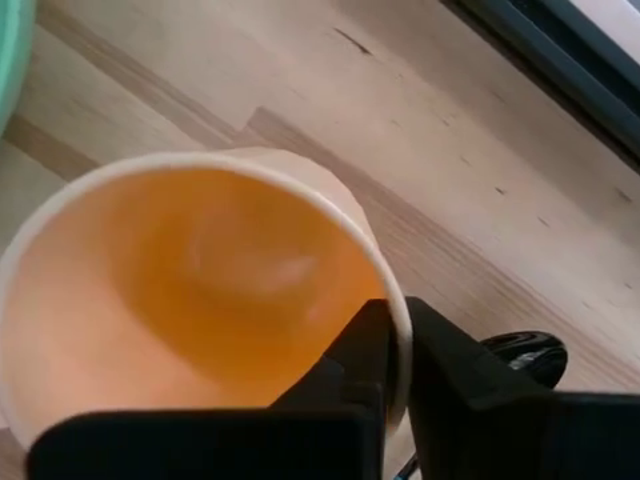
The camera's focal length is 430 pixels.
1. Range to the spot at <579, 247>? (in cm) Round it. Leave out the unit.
18
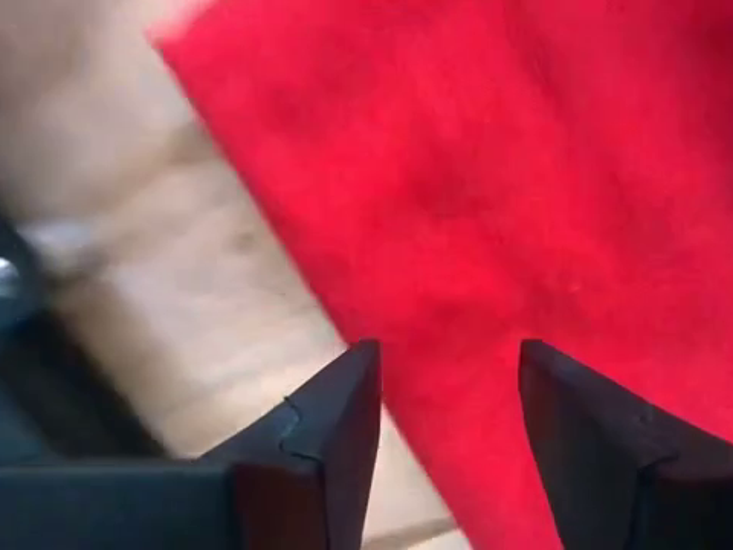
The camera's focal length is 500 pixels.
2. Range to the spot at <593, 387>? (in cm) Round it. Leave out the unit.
8
